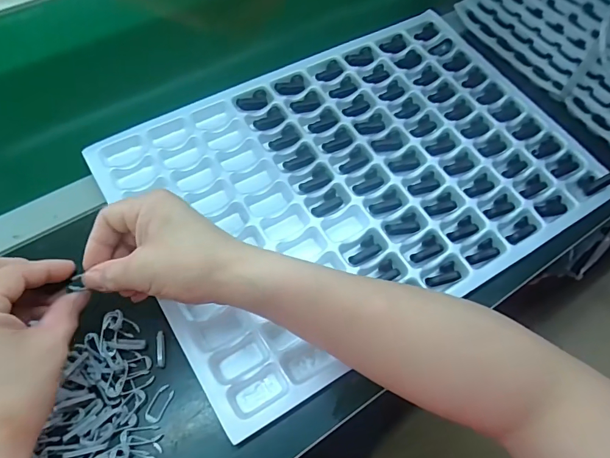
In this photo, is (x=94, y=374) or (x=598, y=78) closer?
(x=94, y=374)

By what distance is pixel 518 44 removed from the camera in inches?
21.43

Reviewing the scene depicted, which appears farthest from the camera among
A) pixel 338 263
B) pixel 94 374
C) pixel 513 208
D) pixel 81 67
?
pixel 81 67

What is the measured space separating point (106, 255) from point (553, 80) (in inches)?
20.78

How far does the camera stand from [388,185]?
447mm

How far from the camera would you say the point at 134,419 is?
1.078 feet

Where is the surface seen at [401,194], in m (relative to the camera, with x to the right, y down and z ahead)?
(0.100, -0.035, 0.442)

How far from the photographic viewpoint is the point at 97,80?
78.2cm

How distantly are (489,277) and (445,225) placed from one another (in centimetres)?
6.5

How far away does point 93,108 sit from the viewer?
0.819 m

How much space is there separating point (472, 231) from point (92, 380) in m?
0.376

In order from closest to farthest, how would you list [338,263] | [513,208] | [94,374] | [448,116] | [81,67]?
[94,374]
[338,263]
[513,208]
[448,116]
[81,67]

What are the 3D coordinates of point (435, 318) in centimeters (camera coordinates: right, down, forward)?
(9.1, 6.3, 29.3)

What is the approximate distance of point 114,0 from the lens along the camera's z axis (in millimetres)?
683

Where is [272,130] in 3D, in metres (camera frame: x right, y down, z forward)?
(-0.036, -0.107, 0.468)

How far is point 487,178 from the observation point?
1.504ft

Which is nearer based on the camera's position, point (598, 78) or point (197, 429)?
point (197, 429)

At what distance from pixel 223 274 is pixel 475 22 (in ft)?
1.643

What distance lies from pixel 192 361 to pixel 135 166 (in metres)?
0.219

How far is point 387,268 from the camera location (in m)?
0.405

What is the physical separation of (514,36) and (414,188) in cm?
25.7

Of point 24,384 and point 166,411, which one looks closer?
point 24,384

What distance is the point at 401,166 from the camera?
470mm
